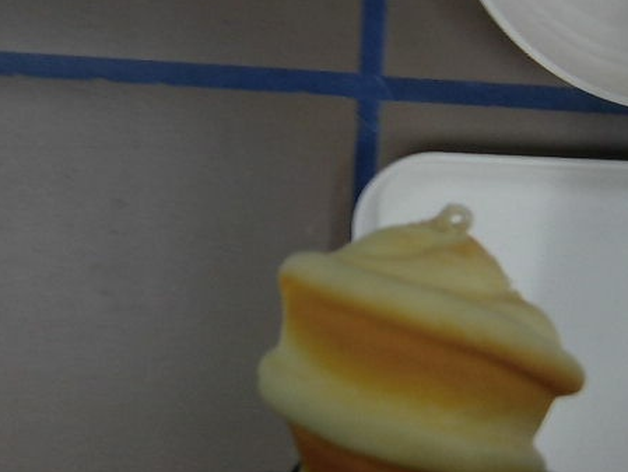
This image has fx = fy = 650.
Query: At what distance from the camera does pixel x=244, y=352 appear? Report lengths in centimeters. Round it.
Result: About 32 cm.
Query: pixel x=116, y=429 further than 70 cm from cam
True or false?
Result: False.
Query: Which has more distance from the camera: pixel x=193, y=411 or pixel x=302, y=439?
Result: Pixel x=193, y=411 lies farther out.
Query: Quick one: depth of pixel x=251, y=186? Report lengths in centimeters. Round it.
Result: It's roughly 30 cm from the lens.
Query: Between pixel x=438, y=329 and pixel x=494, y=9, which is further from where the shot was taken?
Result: The farther one is pixel x=494, y=9.
